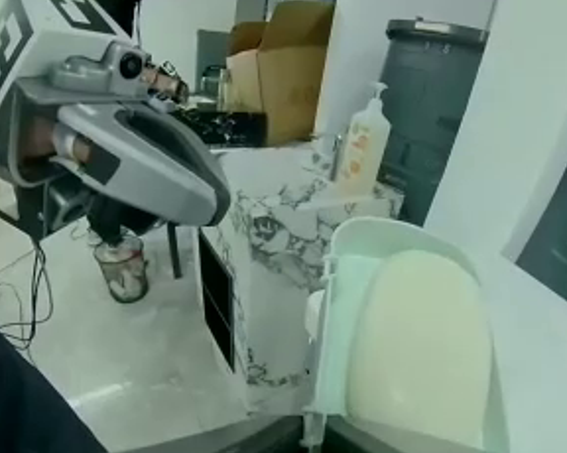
[request] Distance of the spot at pixel <128, 158> from the lens?
[reply] About 14.0 centimeters
[request] Distance of the spot at pixel <217, 36> from the lens?
[reply] About 306.1 centimeters
[request] Distance of the spot at pixel <219, 284> from the lens?
[reply] About 81.8 centimeters
[request] Distance of the spot at pixel <103, 420> from the lens?
[reply] About 84.6 centimeters
